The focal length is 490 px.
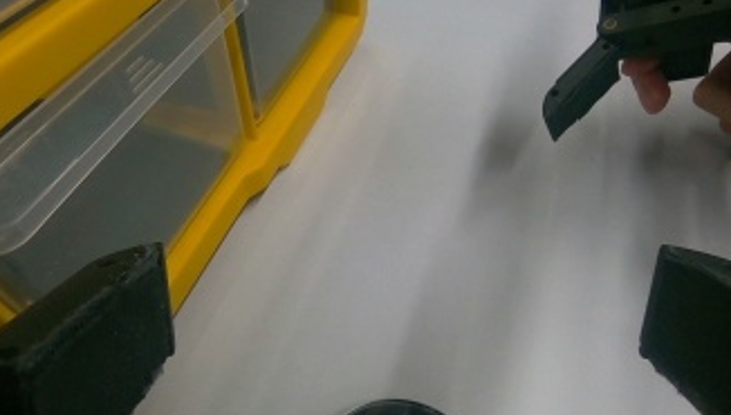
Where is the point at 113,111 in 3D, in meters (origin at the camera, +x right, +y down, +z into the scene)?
(-0.063, -0.024, 0.122)

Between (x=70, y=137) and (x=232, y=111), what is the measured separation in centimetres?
9.3

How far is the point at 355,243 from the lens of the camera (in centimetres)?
22.0

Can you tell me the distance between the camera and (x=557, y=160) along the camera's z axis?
0.847ft

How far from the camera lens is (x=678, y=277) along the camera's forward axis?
0.081 metres

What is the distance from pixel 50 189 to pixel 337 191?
0.144m

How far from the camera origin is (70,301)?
0.065m

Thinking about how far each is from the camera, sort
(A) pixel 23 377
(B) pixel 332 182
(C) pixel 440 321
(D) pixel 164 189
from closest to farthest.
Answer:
(A) pixel 23 377 → (D) pixel 164 189 → (C) pixel 440 321 → (B) pixel 332 182

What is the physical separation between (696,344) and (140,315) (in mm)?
89

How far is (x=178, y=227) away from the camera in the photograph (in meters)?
0.185

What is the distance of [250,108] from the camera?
21.3cm

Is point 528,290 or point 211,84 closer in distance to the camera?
point 211,84

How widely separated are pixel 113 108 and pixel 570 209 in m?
0.201

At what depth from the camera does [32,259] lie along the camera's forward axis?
11.9cm

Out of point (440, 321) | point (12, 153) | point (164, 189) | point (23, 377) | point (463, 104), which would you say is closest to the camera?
point (23, 377)

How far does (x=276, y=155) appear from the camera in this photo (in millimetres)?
231

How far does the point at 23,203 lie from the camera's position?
103 millimetres

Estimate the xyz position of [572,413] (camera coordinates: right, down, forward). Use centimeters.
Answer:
(7.5, 7.5, 17.3)

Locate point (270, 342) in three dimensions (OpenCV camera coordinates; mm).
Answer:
(-37, 53, 188)

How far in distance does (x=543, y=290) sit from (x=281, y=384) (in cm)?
11.5

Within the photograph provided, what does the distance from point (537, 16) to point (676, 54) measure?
0.152 m

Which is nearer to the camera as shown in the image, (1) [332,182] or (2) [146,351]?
(2) [146,351]

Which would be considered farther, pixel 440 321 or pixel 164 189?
pixel 440 321
